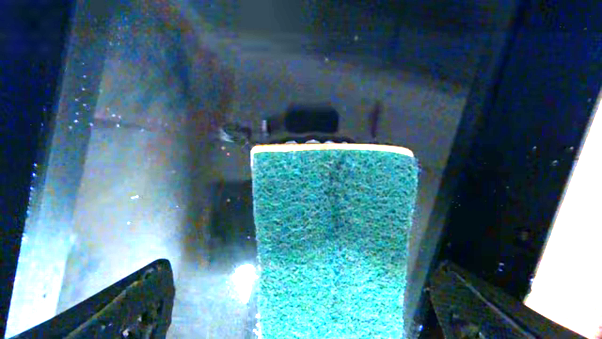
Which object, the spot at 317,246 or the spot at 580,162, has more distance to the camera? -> spot at 580,162
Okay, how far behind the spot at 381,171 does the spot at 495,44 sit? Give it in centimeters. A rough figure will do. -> 3
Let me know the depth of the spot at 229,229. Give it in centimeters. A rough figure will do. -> 13
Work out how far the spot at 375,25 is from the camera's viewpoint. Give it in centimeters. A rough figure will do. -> 12
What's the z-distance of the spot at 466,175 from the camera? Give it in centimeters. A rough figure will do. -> 13
